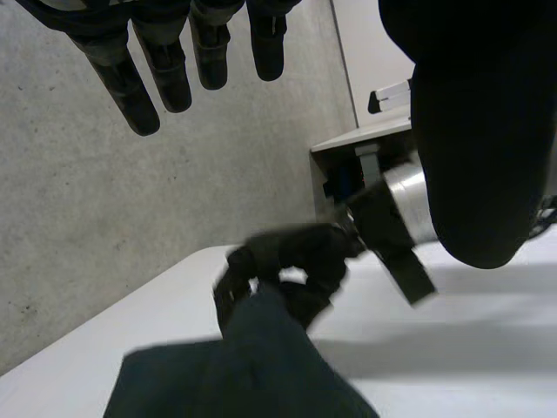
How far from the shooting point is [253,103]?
4.368 feet

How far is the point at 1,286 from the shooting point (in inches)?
21.54

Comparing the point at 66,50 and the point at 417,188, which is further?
the point at 66,50

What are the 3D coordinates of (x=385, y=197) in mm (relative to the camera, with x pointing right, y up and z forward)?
(84, 12, 269)

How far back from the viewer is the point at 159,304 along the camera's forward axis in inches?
25.05

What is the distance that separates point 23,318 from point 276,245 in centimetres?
53.9

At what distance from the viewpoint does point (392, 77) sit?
2.288 m

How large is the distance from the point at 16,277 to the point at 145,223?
0.938 feet

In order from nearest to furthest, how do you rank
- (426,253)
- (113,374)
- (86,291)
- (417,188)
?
1. (417,188)
2. (113,374)
3. (426,253)
4. (86,291)

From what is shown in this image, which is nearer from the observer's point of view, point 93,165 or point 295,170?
point 93,165

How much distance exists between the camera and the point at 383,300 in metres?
0.443

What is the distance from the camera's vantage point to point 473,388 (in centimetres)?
27.9

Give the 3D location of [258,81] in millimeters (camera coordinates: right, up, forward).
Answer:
(-83, 532, 1391)

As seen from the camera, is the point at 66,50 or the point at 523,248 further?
the point at 66,50

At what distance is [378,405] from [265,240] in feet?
0.558

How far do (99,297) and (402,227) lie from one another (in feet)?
2.121

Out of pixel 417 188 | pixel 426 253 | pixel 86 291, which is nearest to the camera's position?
pixel 417 188

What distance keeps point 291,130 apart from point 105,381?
53.48 inches

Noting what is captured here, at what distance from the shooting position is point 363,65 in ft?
7.693

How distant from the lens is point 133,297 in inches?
28.26

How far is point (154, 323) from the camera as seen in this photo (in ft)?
1.837

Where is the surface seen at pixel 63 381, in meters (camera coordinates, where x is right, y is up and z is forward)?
(-0.294, -0.231, 0.459)

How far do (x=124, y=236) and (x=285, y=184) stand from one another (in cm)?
83.6
